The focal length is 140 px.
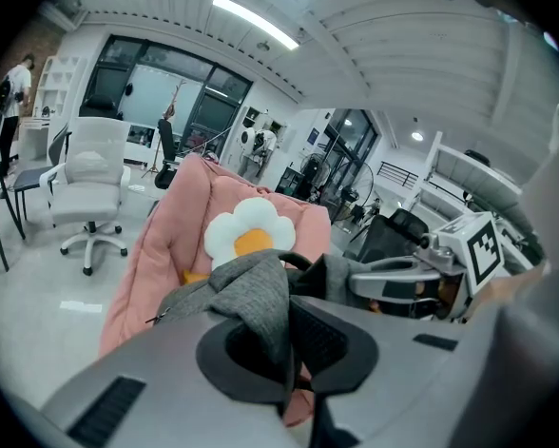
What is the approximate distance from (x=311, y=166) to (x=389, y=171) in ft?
16.692

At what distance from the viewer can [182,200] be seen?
1.270 feet

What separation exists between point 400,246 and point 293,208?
96.3cm

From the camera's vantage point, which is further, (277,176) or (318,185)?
(318,185)

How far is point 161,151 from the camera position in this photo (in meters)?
2.090

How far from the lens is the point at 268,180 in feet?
11.320

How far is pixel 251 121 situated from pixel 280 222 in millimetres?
3083

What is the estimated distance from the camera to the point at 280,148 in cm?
322.7

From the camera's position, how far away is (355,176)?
6223 mm

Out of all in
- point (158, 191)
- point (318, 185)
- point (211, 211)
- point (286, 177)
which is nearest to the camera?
point (211, 211)

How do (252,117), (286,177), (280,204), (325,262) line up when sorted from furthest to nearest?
(286,177)
(252,117)
(280,204)
(325,262)

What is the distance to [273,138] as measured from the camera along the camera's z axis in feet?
7.332

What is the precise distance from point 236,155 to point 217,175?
2.714 meters

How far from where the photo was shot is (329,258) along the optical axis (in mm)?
173

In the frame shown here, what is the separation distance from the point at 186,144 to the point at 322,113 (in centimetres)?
381.0

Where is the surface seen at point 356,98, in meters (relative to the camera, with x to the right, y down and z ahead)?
(1.374, -2.284, 1.915)

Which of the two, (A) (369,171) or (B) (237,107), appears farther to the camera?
(A) (369,171)

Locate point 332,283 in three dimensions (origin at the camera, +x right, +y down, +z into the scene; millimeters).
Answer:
(63, 72, 159)

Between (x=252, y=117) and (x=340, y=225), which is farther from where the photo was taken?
(x=340, y=225)

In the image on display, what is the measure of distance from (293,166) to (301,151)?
0.523m

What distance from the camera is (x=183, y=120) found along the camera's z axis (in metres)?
2.443

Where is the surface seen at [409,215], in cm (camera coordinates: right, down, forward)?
(100.7, -6.8, 88.6)

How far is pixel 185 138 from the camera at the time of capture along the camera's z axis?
2.715m
